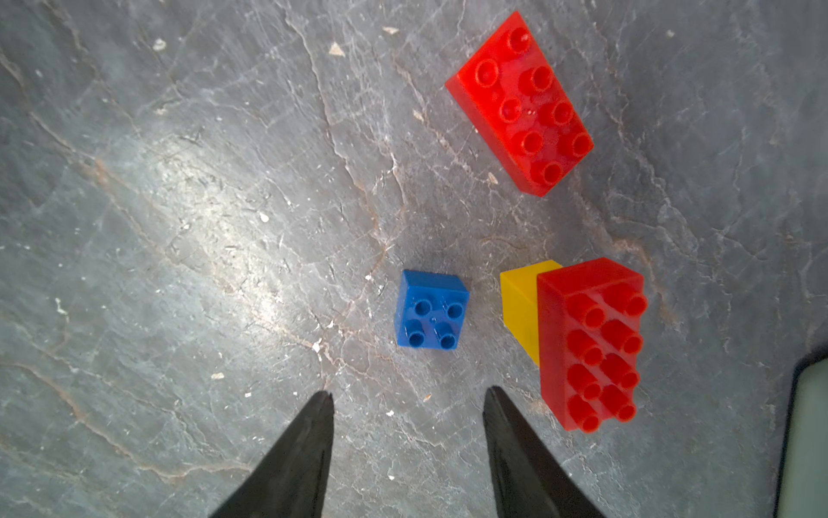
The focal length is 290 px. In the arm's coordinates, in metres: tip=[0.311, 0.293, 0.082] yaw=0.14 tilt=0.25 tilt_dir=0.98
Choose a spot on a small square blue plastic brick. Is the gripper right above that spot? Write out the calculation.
Small square blue plastic brick: at (432, 301)
Spot straight below the gripper: (389, 315)
Offset right in the picture ≈ 0.019 m
Offset up in the picture ≈ 0.013 m
Picture right, in the arm's axes = (cos(yaw), sin(yaw)) = (cos(0.14), sin(0.14)) = (0.990, 0.140)
Picture up, in the arm's axes = (-sin(yaw), cos(yaw)) = (-0.140, 0.990)
Move = offset right × picture right + offset up × picture up = 0.019 × (0.990, 0.140) + 0.013 × (-0.140, 0.990) = (0.017, 0.016) m
Goal = tip + move = (0.311, 0.293) + (0.017, 0.016) = (0.328, 0.309) m
Distance to move = √(0.017² + 0.016²) = 0.023 m
Lined up (within 0.02 m)? 0.023 ≥ 0.02, so no
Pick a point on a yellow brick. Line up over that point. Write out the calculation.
Yellow brick: at (519, 281)
Spot straight below the gripper: (389, 315)
Offset right in the picture ≈ 0.066 m
Offset up in the picture ≈ 0.019 m
Picture right, in the arm's axes = (cos(yaw), sin(yaw)) = (cos(0.14), sin(0.14)) = (0.990, 0.140)
Picture up, in the arm's axes = (-sin(yaw), cos(yaw)) = (-0.140, 0.990)
Move = offset right × picture right + offset up × picture up = 0.066 × (0.990, 0.140) + 0.019 × (-0.140, 0.990) = (0.063, 0.028) m
Goal = tip + move = (0.311, 0.293) + (0.063, 0.028) = (0.374, 0.321) m
Distance to move = √(0.063² + 0.028²) = 0.069 m
Already lined up (within 0.02 m)? 0.069 ≥ 0.02, so no
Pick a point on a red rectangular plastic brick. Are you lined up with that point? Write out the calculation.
Red rectangular plastic brick: at (507, 90)
Spot straight below the gripper: (389, 315)
Offset right in the picture ≈ 0.046 m
Offset up in the picture ≈ 0.100 m
Picture right, in the arm's axes = (cos(yaw), sin(yaw)) = (cos(0.14), sin(0.14)) = (0.990, 0.140)
Picture up, in the arm's axes = (-sin(yaw), cos(yaw)) = (-0.140, 0.990)
Move = offset right × picture right + offset up × picture up = 0.046 × (0.990, 0.140) + 0.100 × (-0.140, 0.990) = (0.032, 0.105) m
Goal = tip + move = (0.311, 0.293) + (0.032, 0.105) = (0.343, 0.398) m
Distance to move = √(0.032² + 0.105²) = 0.110 m
Lined up (within 0.02 m)? 0.110 ≥ 0.02, so no
